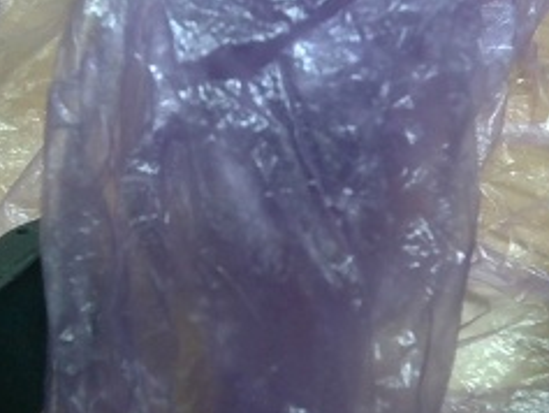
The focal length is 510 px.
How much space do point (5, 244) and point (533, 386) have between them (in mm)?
85

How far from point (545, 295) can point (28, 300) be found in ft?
0.265

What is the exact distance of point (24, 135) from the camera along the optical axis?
0.337 ft

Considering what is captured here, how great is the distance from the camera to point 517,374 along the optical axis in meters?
0.081

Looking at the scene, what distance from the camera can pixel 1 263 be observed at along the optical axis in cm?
7.1

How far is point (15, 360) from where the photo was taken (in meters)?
0.068

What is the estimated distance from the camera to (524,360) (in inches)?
3.20

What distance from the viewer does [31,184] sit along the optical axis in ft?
0.320

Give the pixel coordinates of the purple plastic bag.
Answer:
[269, 209]

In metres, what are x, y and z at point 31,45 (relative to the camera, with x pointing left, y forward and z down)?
(0.054, 0.113, -0.036)

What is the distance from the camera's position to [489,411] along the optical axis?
0.258 ft

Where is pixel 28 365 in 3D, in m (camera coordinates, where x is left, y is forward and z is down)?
(0.034, 0.070, 0.022)

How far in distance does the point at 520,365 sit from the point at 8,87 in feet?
0.368

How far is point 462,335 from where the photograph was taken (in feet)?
0.273

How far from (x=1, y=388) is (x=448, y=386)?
63 mm
